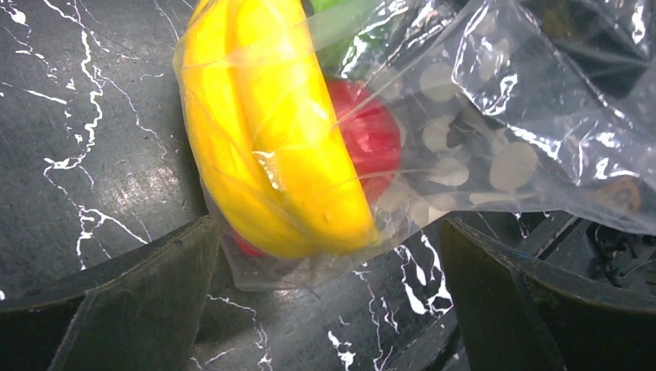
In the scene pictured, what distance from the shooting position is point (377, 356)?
248 mm

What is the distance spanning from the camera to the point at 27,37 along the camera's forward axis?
19.5 centimetres

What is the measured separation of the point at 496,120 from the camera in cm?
16.0

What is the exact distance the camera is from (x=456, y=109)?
16.2 cm

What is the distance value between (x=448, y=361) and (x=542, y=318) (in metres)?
0.228

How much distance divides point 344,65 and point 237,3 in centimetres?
5.2

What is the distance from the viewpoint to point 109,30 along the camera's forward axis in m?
0.212

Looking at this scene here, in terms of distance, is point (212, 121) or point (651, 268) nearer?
point (212, 121)

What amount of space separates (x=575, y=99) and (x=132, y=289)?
183 mm

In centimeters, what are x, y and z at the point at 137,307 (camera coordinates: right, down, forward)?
(-4.5, 2.9, 8.8)

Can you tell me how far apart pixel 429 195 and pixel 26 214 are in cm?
19.7

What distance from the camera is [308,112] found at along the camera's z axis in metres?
0.144

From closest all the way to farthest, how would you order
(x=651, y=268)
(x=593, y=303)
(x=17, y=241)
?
1. (x=593, y=303)
2. (x=17, y=241)
3. (x=651, y=268)

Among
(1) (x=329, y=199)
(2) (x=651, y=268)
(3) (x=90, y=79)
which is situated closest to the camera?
(1) (x=329, y=199)

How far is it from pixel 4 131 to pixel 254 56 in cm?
13.7

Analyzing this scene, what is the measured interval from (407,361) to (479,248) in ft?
0.600

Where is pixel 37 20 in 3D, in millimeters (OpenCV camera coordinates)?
(-155, -88, 198)

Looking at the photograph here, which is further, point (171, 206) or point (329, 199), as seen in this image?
point (171, 206)

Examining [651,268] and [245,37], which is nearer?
[245,37]

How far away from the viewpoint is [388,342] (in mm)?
254

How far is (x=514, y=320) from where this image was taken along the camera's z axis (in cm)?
8.7

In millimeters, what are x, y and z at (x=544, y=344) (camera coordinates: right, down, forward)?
(44, 32, 75)

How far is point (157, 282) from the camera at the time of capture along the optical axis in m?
0.097
